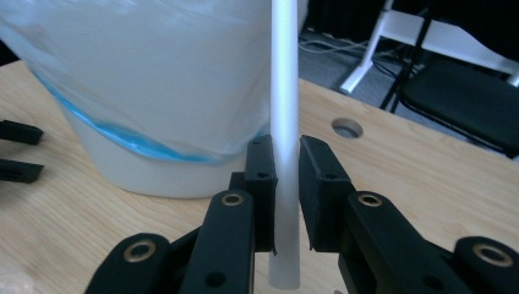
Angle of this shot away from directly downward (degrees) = 45
